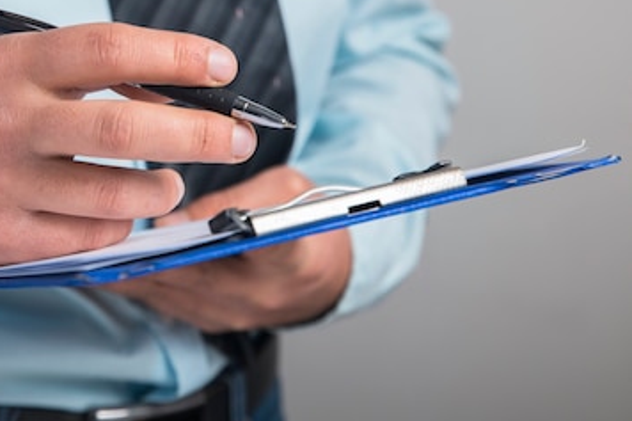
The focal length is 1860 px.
- How long would the clipboard clip at x=338, y=201 be if I held it up to a ruler? [cm] No need to be exact.
- The object referred to as the clipboard clip at x=338, y=201 is roughly 10 cm long.
